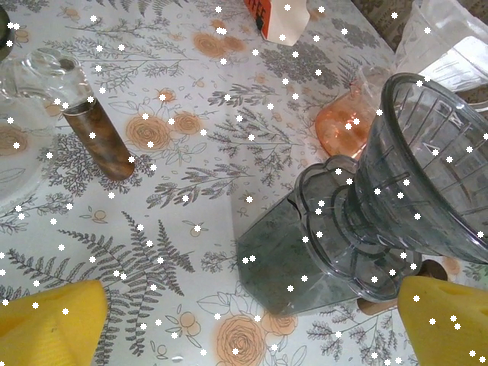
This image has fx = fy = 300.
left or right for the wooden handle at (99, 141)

Left

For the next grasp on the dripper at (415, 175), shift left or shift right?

Right

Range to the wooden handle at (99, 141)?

Approximately 176 mm

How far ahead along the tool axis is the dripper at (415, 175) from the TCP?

Approximately 29 mm

